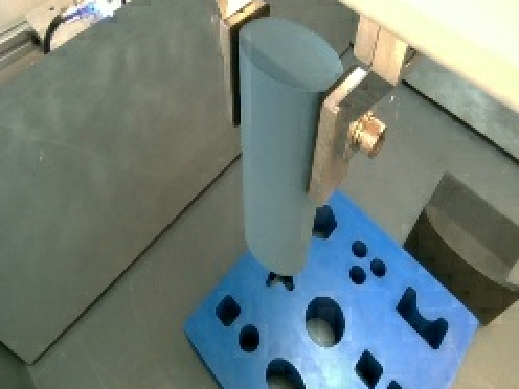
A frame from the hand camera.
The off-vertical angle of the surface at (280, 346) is 89 deg.
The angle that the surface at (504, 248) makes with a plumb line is 83 deg.
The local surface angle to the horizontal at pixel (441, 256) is 83 deg.
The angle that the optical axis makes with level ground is 53 deg.
